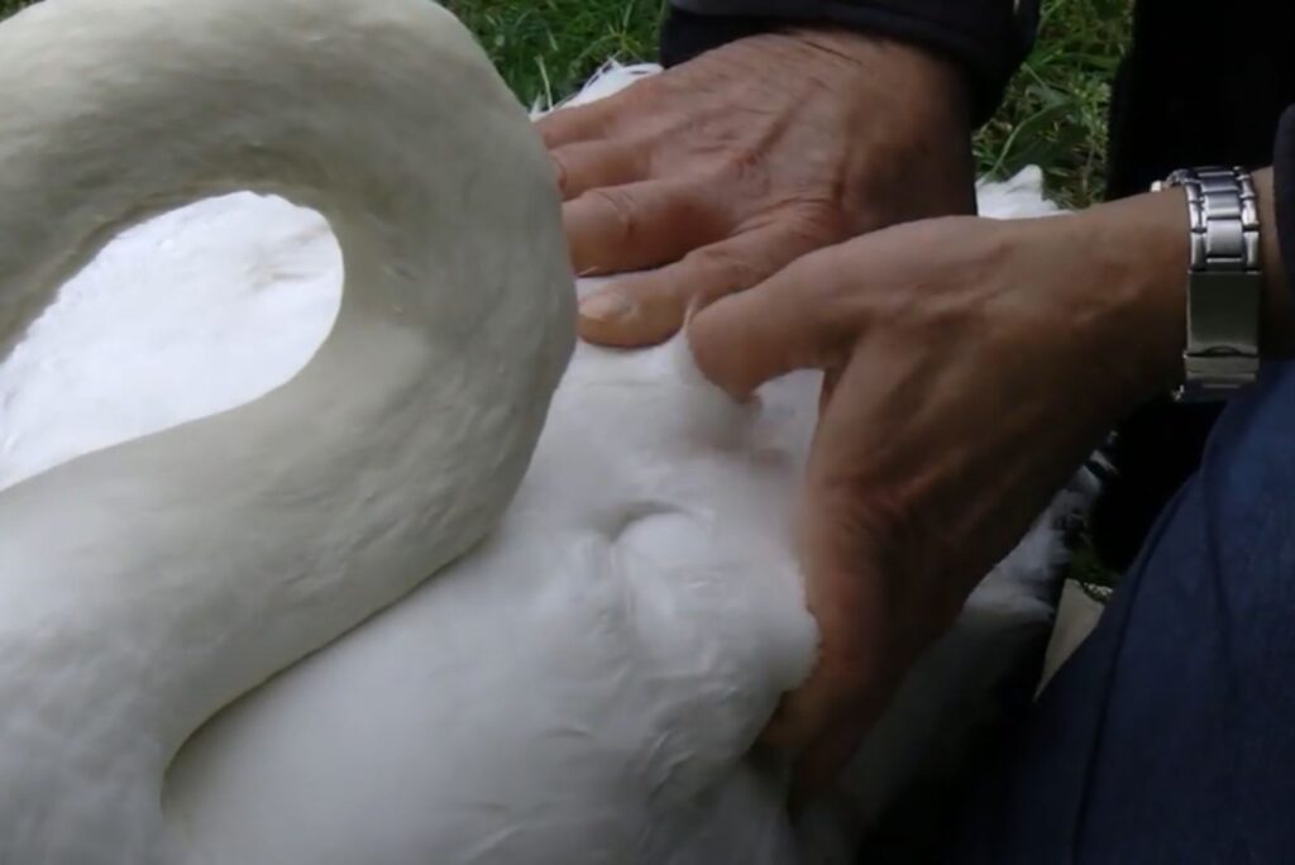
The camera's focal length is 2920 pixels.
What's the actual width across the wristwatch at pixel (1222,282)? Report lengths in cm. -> 2.0 centimetres
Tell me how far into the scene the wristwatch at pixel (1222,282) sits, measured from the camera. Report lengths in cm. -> 80.2 centimetres
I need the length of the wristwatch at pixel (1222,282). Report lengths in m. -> 0.063 metres
